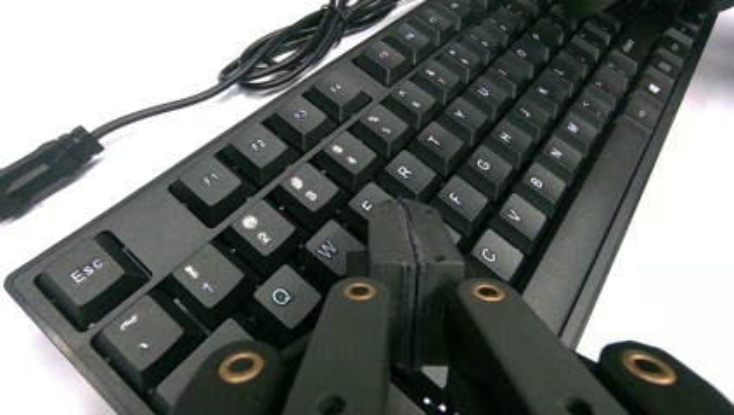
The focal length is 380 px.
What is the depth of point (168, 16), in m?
0.175
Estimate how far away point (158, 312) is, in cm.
9.1
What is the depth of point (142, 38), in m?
0.165
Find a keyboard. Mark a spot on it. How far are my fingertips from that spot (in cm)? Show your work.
Where the fingertips would meet: pixel (399, 232), depth: about 11.4 cm
Keyboard: pixel (527, 99), depth: about 15.7 cm
Forward = object depth - fingertip depth = 15.7 - 11.4 = 4.3 cm
Right of the fingertips: about 5.8 cm
Down from the fingertips: about -5.3 cm
Straight-line distance = sqrt(forward^2 + right^2 + down^2) = sqrt(4.3^2 + 5.8^2 + (-5.3)^2) = 9.0 cm
